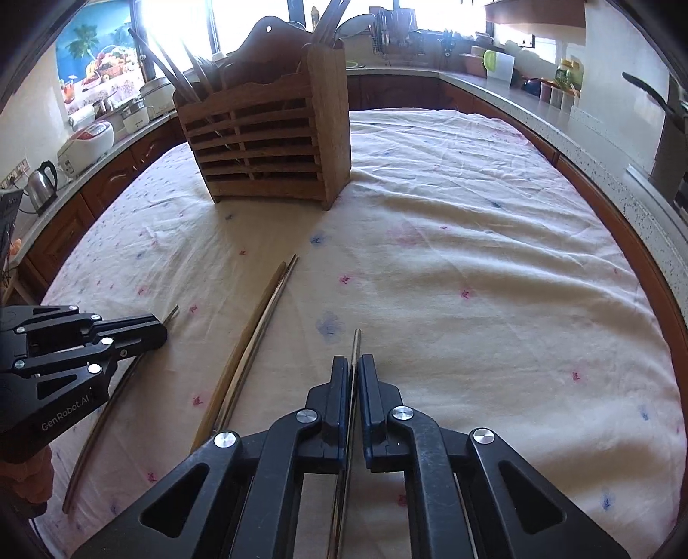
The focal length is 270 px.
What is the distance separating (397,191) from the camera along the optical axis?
22.2cm

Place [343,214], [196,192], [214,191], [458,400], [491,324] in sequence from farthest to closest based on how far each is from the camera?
[196,192], [214,191], [343,214], [491,324], [458,400]

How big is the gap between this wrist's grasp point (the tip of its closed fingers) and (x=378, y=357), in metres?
0.014

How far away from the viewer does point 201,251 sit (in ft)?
0.641

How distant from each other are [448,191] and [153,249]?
29.2cm

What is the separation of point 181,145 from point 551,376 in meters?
0.751

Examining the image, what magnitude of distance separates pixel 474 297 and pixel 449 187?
0.425 ft

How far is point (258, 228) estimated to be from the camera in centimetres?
20.7

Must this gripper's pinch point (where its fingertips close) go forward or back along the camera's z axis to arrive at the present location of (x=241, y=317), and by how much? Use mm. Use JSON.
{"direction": "forward", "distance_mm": 23}

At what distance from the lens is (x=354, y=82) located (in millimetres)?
904

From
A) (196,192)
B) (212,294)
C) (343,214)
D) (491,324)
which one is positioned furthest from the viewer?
(196,192)

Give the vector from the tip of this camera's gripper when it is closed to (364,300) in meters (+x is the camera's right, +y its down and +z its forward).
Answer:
(0.007, -0.034, 0.024)

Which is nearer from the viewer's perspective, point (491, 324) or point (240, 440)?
point (240, 440)

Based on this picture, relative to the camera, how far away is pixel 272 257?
182 mm

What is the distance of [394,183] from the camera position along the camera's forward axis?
0.758 ft

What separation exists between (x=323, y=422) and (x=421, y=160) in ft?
0.919

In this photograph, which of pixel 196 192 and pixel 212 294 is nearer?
pixel 212 294

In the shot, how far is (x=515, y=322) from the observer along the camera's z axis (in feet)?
0.441

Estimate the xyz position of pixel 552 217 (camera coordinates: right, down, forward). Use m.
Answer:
(0.196, -0.075, 0.193)

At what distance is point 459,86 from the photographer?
628mm

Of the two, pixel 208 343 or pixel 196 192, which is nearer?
pixel 208 343

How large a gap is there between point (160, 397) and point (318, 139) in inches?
7.88

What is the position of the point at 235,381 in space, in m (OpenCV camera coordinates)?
(-0.060, 0.045, 0.125)

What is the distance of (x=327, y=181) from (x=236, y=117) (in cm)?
9.6

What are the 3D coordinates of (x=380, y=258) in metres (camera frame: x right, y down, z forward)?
(0.020, -0.024, 0.173)

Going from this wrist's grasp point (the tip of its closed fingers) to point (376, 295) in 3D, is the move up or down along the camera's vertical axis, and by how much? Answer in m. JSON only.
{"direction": "up", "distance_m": 0.036}

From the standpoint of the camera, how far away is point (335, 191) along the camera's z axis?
0.216m
